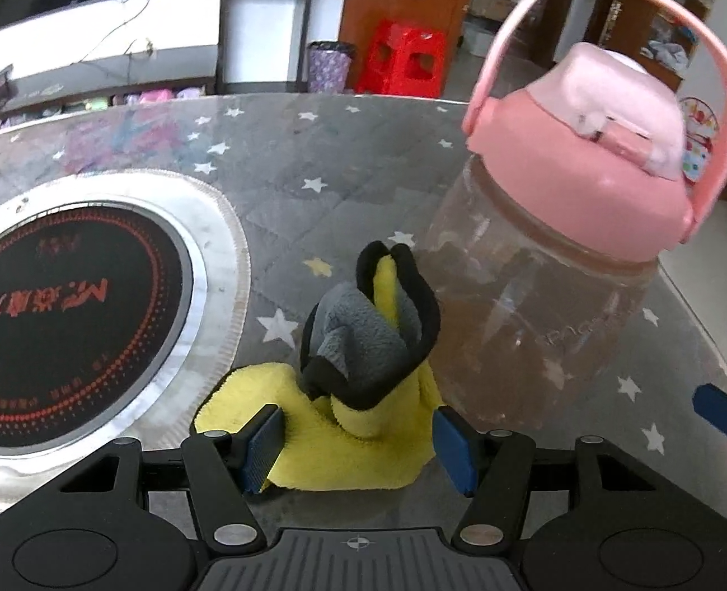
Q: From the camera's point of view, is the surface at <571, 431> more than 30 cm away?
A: No.
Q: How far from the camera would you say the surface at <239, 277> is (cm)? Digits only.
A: 28.4
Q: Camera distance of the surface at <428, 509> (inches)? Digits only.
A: 7.7
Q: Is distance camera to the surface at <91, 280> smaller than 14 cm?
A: No.
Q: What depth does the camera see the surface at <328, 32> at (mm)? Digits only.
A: 1961
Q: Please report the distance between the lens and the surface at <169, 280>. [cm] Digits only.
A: 27.3
